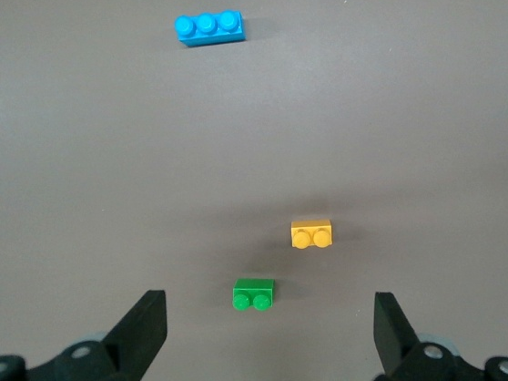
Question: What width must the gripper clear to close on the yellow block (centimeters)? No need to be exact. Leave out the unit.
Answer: 4

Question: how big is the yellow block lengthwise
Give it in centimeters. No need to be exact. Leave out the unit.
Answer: 6

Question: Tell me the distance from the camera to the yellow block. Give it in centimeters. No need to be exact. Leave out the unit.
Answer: 56

